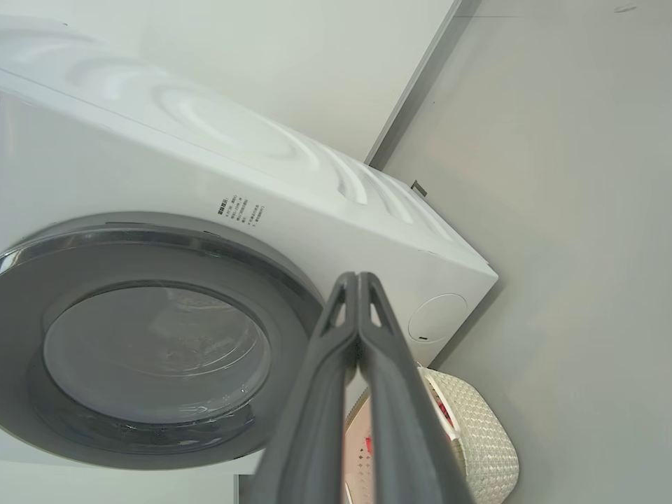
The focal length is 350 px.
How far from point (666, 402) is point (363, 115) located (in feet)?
2.81

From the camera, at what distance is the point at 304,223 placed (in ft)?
1.33

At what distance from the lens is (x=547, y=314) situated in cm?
48.9

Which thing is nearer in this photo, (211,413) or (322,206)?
(322,206)

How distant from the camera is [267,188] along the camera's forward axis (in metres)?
0.38

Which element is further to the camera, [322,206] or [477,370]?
[477,370]

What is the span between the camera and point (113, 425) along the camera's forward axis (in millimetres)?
514

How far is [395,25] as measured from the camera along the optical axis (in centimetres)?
85.4

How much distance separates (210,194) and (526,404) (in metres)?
0.50

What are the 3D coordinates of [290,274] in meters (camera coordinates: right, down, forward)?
(-0.052, 0.027, 0.395)

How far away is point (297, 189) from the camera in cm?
41.4

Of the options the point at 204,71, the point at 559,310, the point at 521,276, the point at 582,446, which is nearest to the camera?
the point at 582,446

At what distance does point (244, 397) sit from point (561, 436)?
0.47 meters

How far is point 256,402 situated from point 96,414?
0.765ft

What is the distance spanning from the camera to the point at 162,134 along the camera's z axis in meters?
0.36

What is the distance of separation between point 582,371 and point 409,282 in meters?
0.25

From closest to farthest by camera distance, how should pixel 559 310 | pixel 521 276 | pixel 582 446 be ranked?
pixel 582 446 → pixel 559 310 → pixel 521 276

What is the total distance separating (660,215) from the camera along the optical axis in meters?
0.40

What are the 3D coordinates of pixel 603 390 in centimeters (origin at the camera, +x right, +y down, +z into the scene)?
(32.0, 16.6, 38.0)

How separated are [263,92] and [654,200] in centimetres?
82.9

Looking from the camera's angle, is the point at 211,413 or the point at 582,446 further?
the point at 211,413

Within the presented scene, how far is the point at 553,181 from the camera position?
58.1 cm

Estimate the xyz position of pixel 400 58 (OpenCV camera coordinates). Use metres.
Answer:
(0.163, -0.487, 0.889)
